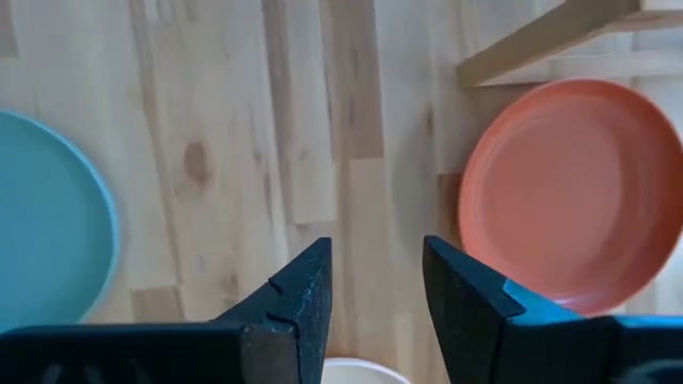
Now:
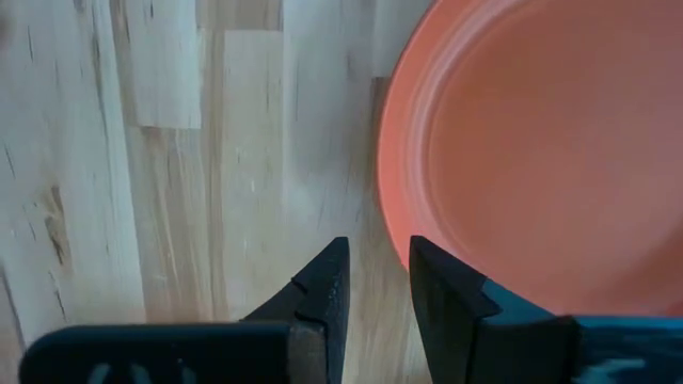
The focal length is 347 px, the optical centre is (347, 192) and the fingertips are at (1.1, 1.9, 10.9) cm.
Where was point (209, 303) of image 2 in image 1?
[345, 336]
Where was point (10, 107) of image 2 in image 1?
[205, 226]
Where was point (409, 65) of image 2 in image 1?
[474, 162]
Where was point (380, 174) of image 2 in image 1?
[461, 226]
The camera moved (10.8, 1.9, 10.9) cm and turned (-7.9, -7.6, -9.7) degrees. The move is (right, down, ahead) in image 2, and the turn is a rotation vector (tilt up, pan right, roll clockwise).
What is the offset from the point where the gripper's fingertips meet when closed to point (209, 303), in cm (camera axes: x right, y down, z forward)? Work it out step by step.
In image 1: (345, 336)
Lens distortion: small
Without the rotation = (345, 336) rotated by (7.9, 7.6, 9.7) degrees = (371, 285)
Shift in x = 371 - 209 = 162 px
Pixels from centre = 371 - 347 = 24 px
Depth = (focal length × move right - pixels from centre × move ahead) / shift = (347 × 10.8 - 24 × 10.9) / 162 = (3747.6 - 261.6) / 162 = 3486 / 162 = 21.5 cm
Right of the camera ≈ -8.7 cm
Down from the camera ≈ 7.0 cm
Offset = (right, down, depth) - fingertips = (-8.7, 7.0, 21.5) - (1.1, 1.9, 10.9) = (-9.8, 5.1, 10.6) cm
Would the fingertips close on that exact spot? no
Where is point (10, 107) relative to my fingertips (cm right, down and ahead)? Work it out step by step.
In image 1: (205, 226)
Lens distortion: small
Without the rotation = (205, 226) rotated by (7.9, 7.6, 9.7) degrees = (257, 158)
Shift in x = 257 - 10 = 247 px
Pixels from centre = 257 - 347 = -90 px
Depth = (focal length × move right - pixels from centre × move ahead) / shift = (347 × 10.8 - (-90) × 10.9) / 247 = (3747.6 - (-981)) / 247 = 4728.6 / 247 = 19.1 cm
Right of the camera ≈ -18.9 cm
Down from the camera ≈ -4.7 cm
Offset = (right, down, depth) - fingertips = (-18.9, -4.7, 19.1) - (1.1, 1.9, 10.9) = (-20.0, -6.6, 8.2) cm
Would the fingertips close on that exact spot? no
